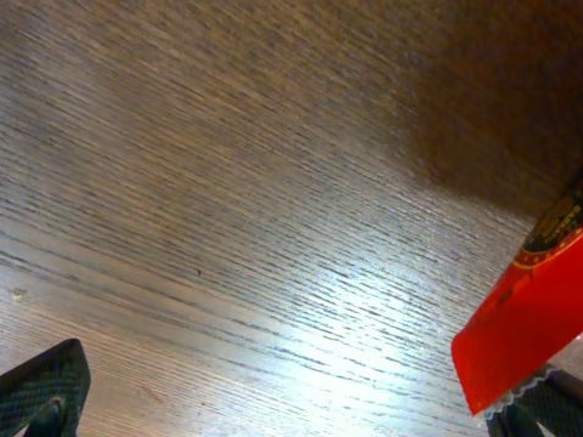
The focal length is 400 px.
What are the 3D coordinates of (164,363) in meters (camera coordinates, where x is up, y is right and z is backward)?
(-0.056, -0.049, -0.151)

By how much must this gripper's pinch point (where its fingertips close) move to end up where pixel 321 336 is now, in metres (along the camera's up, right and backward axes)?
(-0.009, 0.014, -0.050)

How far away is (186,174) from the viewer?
0.370 feet

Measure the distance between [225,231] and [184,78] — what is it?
4.6 cm

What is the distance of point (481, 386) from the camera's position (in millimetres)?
89

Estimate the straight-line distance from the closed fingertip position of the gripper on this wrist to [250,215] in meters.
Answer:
0.044

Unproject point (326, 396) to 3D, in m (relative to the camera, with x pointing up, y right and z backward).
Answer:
(-0.073, 0.014, -0.161)

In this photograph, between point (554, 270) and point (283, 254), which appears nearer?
point (554, 270)

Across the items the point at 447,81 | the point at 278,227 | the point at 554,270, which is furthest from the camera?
the point at 278,227

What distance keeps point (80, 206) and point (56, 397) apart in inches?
2.24

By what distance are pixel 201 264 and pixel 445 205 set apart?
78mm

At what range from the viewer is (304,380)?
156mm

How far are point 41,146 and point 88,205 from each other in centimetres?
2.1

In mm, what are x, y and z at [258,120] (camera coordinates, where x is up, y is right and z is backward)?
(26, -9, -106)

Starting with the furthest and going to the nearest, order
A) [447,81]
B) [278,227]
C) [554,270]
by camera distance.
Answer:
[278,227]
[447,81]
[554,270]

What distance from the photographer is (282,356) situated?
15.0 centimetres

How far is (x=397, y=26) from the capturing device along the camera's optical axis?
9.5cm

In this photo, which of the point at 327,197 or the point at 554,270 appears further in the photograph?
the point at 327,197

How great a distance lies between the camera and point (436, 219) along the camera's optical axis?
121mm

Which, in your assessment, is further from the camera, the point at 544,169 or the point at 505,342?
the point at 544,169

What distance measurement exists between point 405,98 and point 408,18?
1.9cm

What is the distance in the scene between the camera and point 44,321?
0.140 m

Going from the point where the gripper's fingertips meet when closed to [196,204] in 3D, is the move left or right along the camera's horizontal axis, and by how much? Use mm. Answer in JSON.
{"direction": "left", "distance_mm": 26}

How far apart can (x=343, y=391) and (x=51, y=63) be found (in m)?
0.150

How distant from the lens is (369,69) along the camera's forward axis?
0.100 m

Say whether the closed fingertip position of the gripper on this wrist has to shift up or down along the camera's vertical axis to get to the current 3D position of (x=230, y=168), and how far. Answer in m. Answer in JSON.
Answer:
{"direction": "up", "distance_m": 0.048}

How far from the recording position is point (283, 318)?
0.460ft
